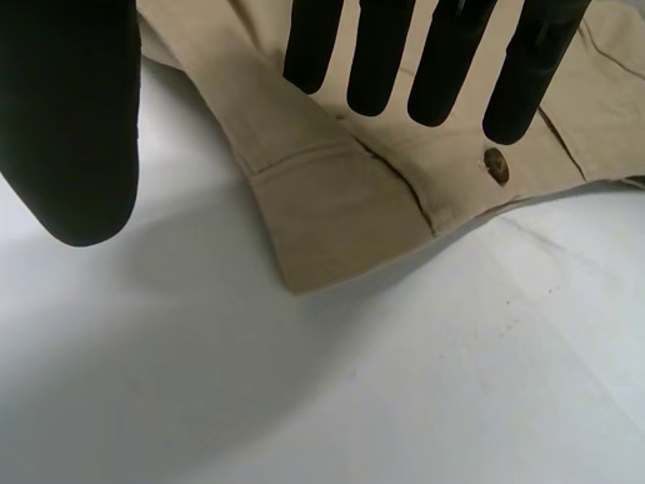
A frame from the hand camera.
> How far is pixel 455,333 from me, looking through this camera? Use inches.
7.6 inches
> For pixel 604,323 and pixel 455,355, which is farther from the camera?
Pixel 604,323
> For this image, determine the depth of pixel 270,255. Use inches.
7.2 inches
> Tell me the distance from the viewpoint to pixel 358,372. Use inches.
6.8 inches
> Length of the straight line joining pixel 455,333 and pixel 415,325? Use inches.
0.7 inches
